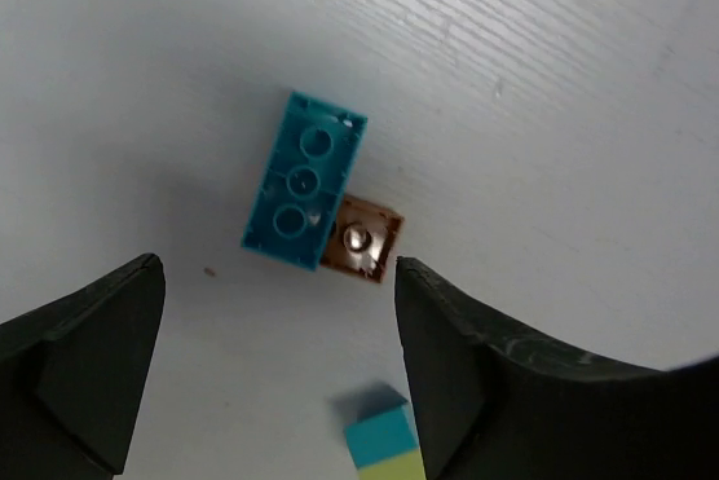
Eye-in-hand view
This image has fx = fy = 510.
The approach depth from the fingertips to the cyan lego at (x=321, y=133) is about 65mm.
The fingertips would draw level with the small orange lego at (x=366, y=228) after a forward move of 51mm.
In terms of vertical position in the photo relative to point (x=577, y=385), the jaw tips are further up.
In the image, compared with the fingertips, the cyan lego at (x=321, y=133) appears higher.
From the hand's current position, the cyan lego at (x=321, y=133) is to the right.
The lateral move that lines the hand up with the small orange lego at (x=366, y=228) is 36mm to the right.
